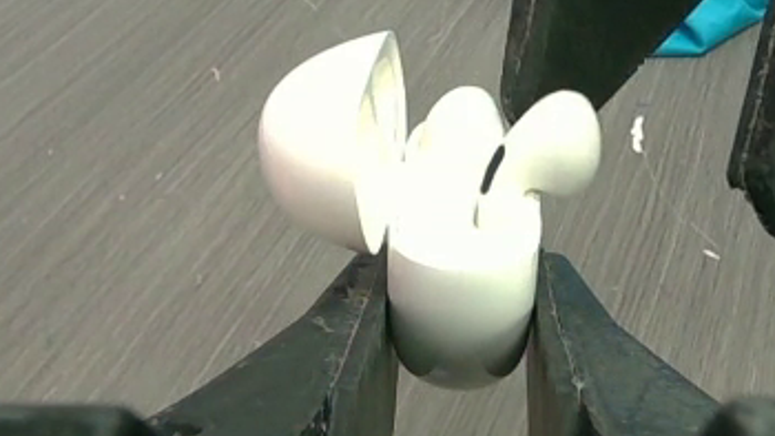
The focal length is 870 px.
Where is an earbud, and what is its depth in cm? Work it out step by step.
Location: (548, 153)
Edges: (482, 181), (599, 127)
Span in pixels = sqrt((599 - 482)**2 + (181 - 127)**2) = 129 px
Actual span ~ 1.8 cm
Distance = focal length * actual span / span in pixels = 870 * 1.8 / 129 = 12.1 cm
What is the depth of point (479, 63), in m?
0.527
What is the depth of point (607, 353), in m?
0.097
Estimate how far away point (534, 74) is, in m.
0.127
